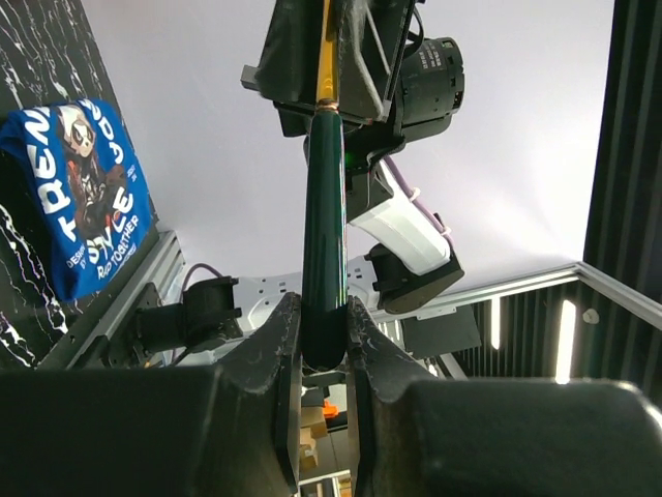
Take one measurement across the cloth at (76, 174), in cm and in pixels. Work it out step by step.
Real span ≈ 20.4 cm
Edges: (51, 107), (114, 274)
Span in the image = √((114 - 51)² + (274 - 107)²) = 178 px
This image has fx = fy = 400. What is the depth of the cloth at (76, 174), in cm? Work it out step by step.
Depth = focal length · real span / span in the image = 400 · 20.4 / 178 = 45.8 cm
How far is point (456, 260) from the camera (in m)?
0.511
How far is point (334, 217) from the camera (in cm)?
13.7
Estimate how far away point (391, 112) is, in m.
0.308
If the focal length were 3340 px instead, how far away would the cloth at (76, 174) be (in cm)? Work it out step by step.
Depth = focal length · real span / span in the image = 3340 · 20.4 / 178 = 382.8 cm
